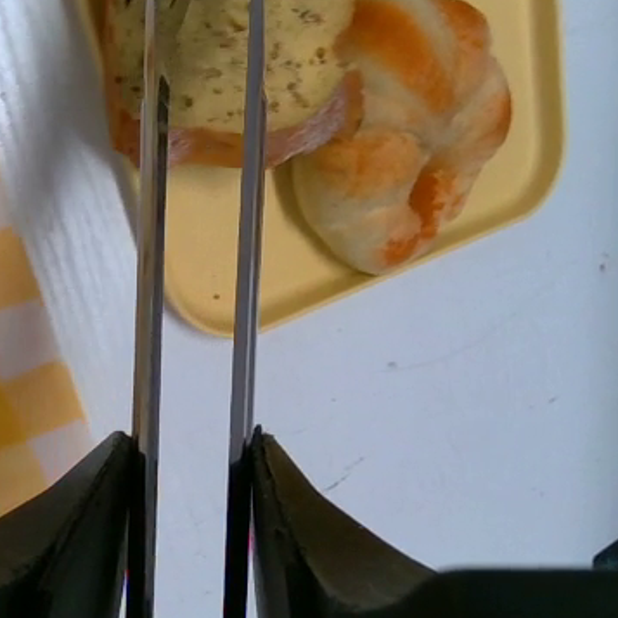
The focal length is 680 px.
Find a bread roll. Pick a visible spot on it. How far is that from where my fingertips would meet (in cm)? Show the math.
Where the fingertips would meet: at (191, 447), depth ≈ 14.9 cm
Bread roll: at (379, 189), depth ≈ 25.4 cm
Ahead = object depth − fingertip depth = 25.4 − 14.9 = 10.5 cm
Right of the fingertips ≈ 6.6 cm
Down from the fingertips ≈ -8.5 cm
Straight-line distance = √(ahead² + right² + down²) = √(10.5² + 6.6² + (-8.5)²) = 15.0 cm
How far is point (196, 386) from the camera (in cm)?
29.2
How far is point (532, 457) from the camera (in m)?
0.409
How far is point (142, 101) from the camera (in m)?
0.209
